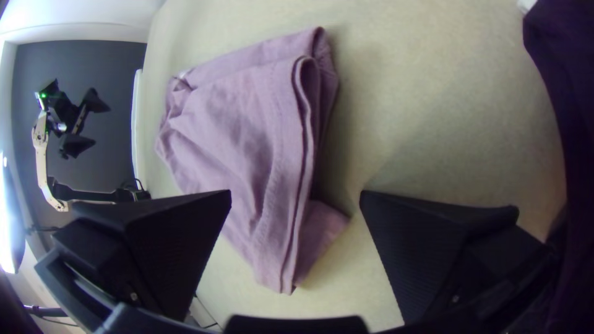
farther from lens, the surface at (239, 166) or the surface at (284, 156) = The surface at (239, 166)
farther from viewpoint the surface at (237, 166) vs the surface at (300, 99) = The surface at (237, 166)
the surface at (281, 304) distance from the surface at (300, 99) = 0.201 m
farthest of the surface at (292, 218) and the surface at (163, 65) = The surface at (163, 65)
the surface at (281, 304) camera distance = 0.171 m
